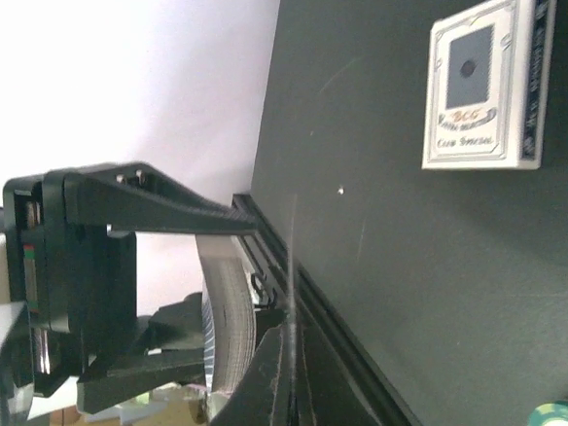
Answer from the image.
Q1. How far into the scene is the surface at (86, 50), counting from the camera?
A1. The depth is 20.1 inches.

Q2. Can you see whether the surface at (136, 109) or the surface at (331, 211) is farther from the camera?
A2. Farther: the surface at (136, 109)

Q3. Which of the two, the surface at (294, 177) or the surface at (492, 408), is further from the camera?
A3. The surface at (294, 177) is further.

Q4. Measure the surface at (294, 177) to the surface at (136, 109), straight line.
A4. About 10.9 inches, straight-line.

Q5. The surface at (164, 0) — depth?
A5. 20.4 inches, roughly.

